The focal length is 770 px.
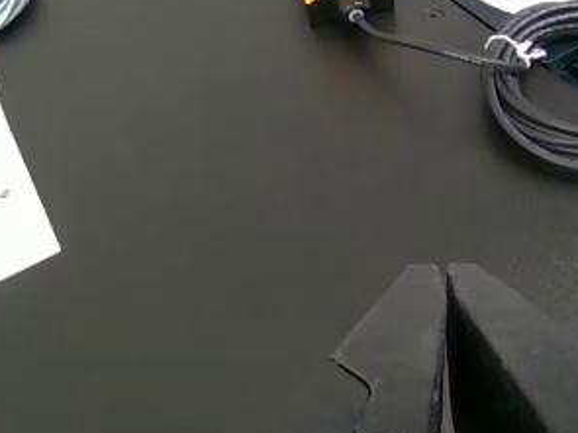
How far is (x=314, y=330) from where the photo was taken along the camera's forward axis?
416mm

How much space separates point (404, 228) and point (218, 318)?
0.118 meters

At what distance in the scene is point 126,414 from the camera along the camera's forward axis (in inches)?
16.01

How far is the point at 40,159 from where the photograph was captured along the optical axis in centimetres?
54.9

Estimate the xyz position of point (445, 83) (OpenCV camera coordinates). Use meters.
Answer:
(0.110, -0.093, 0.525)

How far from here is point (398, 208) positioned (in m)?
0.461

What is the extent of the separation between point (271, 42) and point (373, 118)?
0.126 meters

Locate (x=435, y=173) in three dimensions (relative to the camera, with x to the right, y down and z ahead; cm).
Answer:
(9.2, -2.7, 47.3)

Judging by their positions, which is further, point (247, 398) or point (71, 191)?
point (71, 191)

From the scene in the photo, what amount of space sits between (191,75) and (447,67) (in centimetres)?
19.3

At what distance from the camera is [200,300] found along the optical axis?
444mm

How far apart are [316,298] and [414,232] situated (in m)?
0.070

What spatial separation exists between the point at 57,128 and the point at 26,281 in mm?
137

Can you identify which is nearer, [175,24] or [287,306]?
[287,306]

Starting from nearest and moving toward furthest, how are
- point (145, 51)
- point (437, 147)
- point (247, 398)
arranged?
point (247, 398), point (437, 147), point (145, 51)

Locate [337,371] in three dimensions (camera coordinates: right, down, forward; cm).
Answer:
(0.5, 1.4, 7.3)

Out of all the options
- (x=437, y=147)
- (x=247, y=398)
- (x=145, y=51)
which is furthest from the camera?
(x=145, y=51)

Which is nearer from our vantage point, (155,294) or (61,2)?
(155,294)

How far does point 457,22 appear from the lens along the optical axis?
1.846 ft

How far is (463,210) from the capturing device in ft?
1.477

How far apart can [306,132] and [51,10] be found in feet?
0.973

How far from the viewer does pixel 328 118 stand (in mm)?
523

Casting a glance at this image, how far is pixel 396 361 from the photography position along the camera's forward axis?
0.074m
